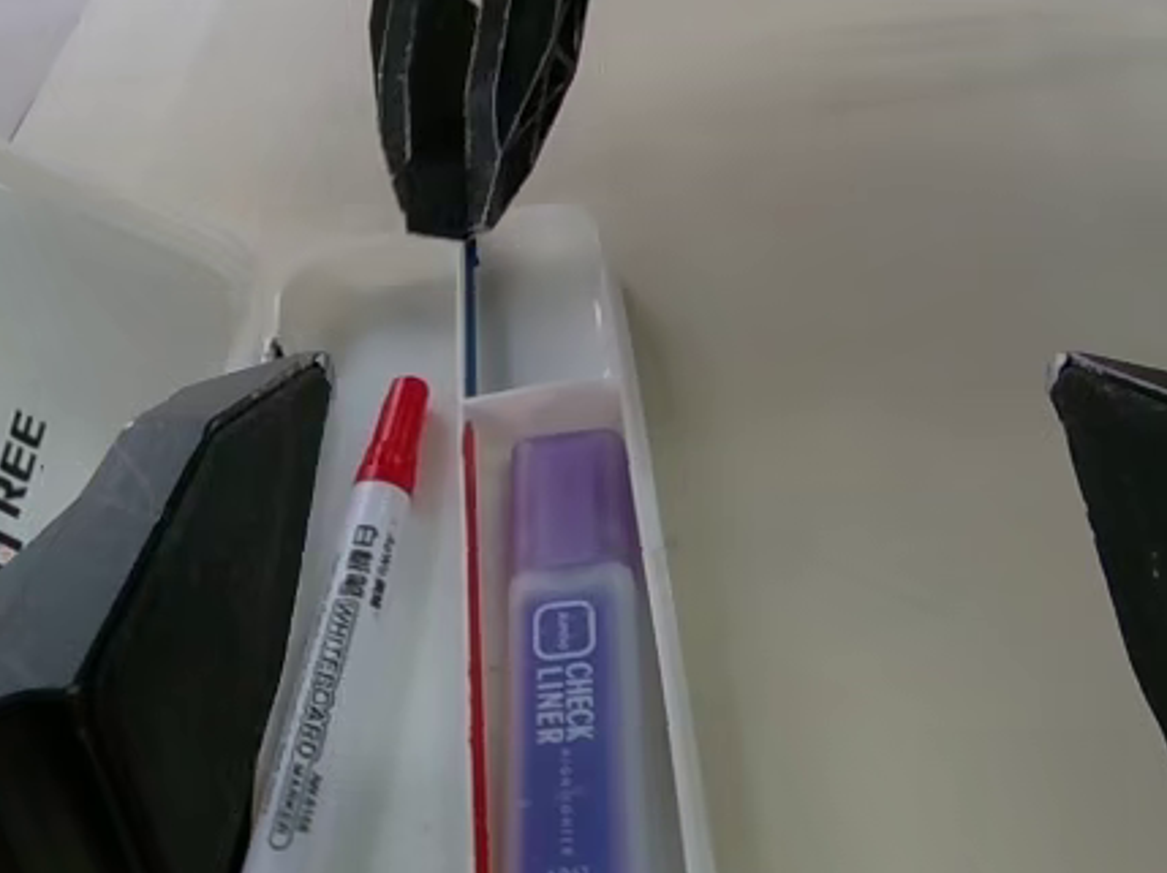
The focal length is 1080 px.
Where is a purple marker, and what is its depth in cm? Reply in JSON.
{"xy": [580, 858], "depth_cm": 17.3}
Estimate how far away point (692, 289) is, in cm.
27.1
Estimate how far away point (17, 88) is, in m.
0.397
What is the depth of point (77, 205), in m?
0.252
